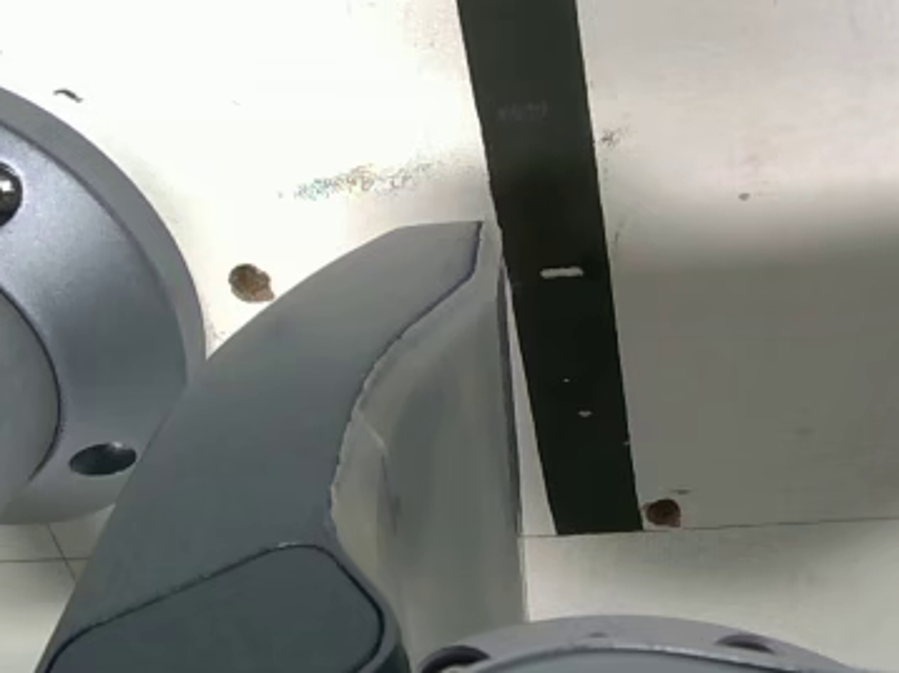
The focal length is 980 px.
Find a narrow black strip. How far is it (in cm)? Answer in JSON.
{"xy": [541, 172], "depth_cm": 18.2}
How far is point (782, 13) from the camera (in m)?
0.16
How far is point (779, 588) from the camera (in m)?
0.23
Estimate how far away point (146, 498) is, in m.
0.08
